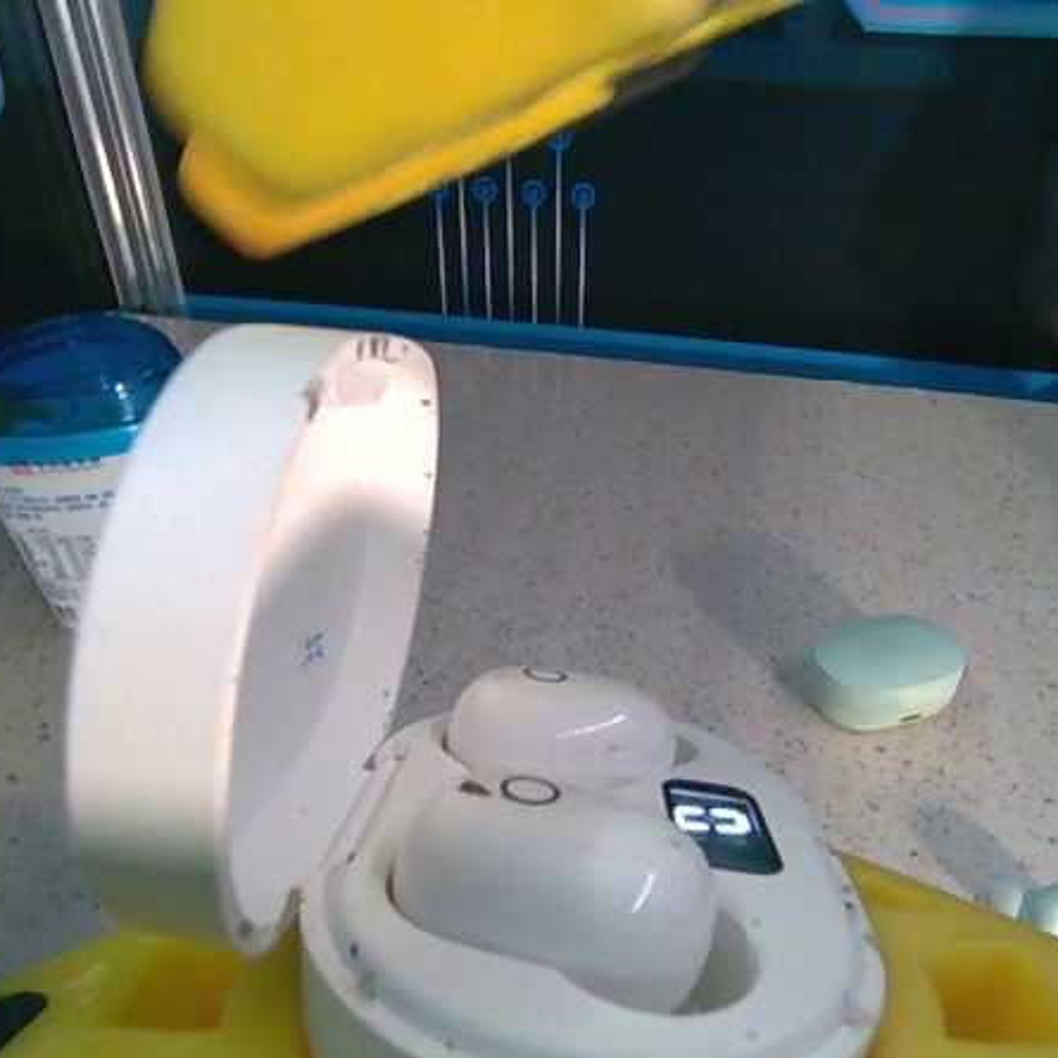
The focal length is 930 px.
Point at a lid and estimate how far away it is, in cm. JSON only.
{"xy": [250, 612], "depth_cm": 4.6}
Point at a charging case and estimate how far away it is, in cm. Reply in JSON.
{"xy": [319, 529], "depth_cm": 7.6}
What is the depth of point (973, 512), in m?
0.475
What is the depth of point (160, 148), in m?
0.708
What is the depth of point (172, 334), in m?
0.681
